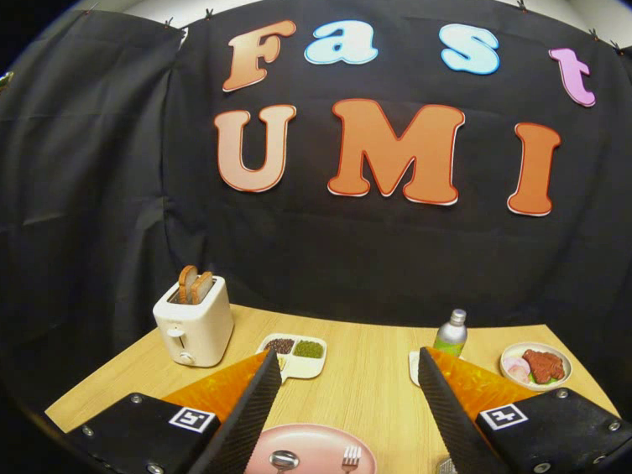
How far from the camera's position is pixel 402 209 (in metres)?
0.75

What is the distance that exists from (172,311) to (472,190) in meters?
0.82

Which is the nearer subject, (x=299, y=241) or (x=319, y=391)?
(x=319, y=391)

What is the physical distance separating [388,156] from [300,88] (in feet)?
1.24

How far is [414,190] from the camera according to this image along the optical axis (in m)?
0.72

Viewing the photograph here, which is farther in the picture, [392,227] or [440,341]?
[392,227]

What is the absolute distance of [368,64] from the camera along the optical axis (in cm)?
66.4

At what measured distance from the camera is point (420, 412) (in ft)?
1.31

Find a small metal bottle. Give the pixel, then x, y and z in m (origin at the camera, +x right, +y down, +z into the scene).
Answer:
(451, 332), at (0.253, 0.211, 0.447)

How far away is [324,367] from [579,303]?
0.92m

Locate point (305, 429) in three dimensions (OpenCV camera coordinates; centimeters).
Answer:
(-3.2, 37.6, 36.1)

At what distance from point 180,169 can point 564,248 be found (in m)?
1.41

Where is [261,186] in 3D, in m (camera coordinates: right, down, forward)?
(-0.179, -0.186, 0.867)

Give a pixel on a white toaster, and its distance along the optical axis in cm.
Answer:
[194,324], 49.1 cm

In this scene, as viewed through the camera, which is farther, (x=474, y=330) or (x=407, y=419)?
(x=474, y=330)

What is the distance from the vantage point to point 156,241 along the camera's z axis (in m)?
0.96

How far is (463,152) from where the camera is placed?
65.3cm

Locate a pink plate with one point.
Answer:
(316, 449)

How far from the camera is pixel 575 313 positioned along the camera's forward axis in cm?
62.2

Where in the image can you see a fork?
[347,466]

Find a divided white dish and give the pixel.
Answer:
[295, 353]

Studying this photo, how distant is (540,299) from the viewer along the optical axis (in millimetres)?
675
